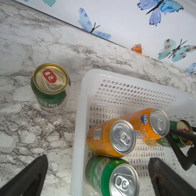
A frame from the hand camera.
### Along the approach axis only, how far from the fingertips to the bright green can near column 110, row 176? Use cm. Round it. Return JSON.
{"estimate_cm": 4}

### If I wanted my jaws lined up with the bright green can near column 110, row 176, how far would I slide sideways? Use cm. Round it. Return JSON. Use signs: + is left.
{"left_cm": -2}

